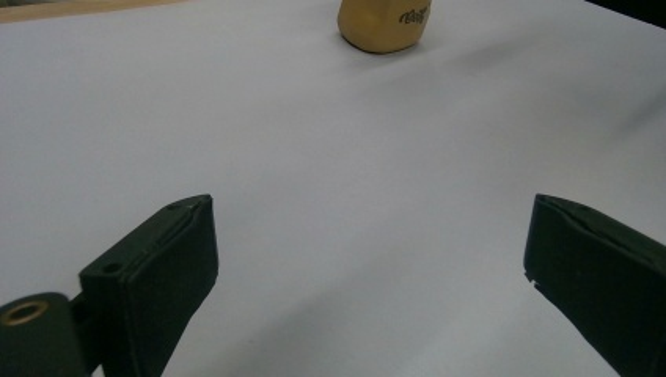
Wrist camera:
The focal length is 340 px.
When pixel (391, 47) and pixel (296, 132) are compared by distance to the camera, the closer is pixel (296, 132).
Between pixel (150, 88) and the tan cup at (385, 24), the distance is 19 cm.
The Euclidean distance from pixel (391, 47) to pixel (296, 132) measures 14 cm.
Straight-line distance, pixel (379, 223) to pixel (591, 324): 11 cm.
